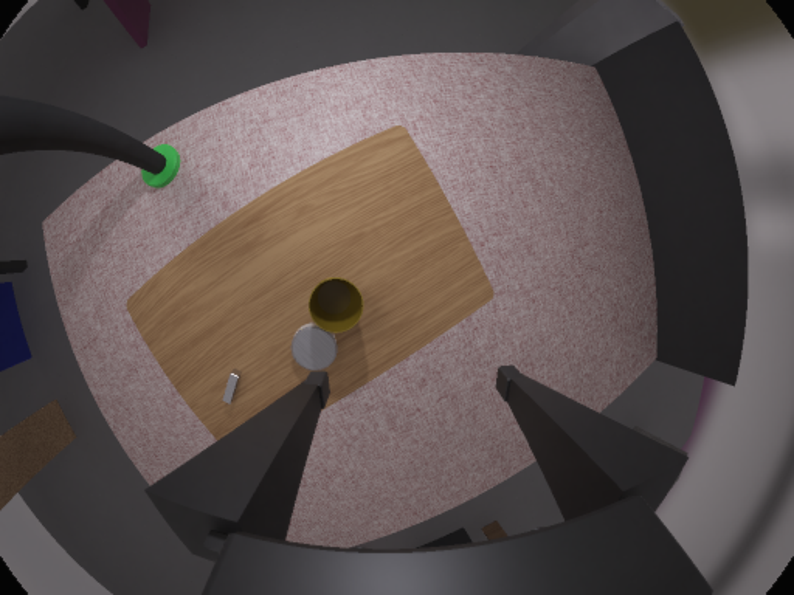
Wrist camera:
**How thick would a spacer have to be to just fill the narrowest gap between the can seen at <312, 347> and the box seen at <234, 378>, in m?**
0.119 meters

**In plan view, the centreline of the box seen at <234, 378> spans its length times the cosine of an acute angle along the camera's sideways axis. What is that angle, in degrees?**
64°

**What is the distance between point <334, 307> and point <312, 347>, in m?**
0.084 meters

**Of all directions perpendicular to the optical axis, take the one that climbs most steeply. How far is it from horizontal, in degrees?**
15°

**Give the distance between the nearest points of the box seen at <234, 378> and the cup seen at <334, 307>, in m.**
0.202 meters

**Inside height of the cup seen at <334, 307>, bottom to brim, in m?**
0.100 meters

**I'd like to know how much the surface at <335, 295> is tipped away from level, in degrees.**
0°

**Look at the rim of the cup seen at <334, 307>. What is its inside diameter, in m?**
0.080 meters

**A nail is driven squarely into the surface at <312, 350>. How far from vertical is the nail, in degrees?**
0°

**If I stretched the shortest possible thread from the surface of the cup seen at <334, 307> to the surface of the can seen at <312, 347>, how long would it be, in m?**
0.019 meters

